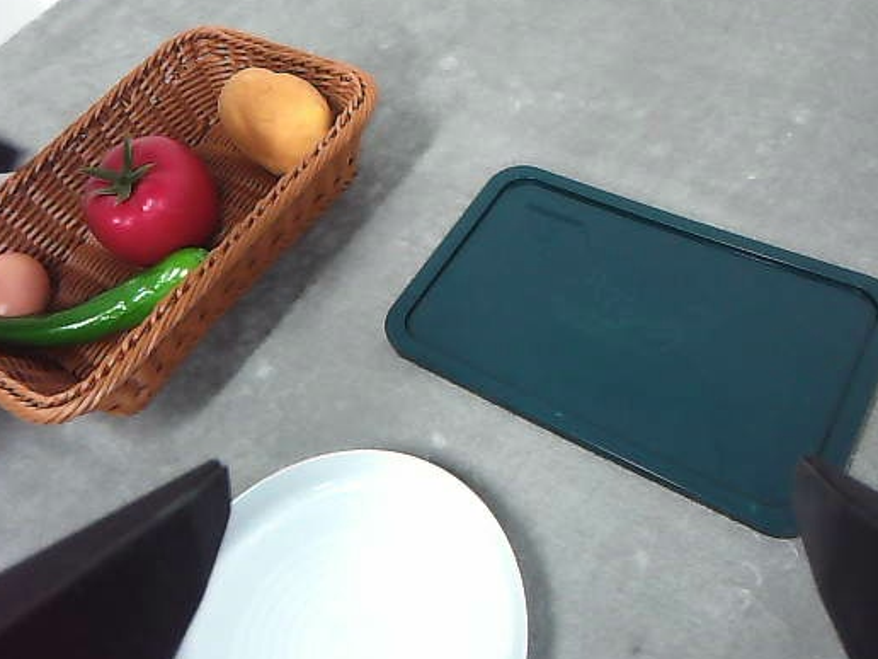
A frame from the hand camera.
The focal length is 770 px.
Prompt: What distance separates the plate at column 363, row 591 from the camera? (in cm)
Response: Roughly 38.1 centimetres.

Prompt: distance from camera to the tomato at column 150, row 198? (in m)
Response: About 0.481 metres from the camera.

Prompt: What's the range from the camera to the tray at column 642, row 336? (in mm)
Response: It's about 443 millimetres away.

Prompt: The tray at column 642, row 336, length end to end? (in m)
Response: It measures roughly 0.270 metres.

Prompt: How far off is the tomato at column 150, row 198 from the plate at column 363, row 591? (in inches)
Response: Best guess: 10.9 inches.

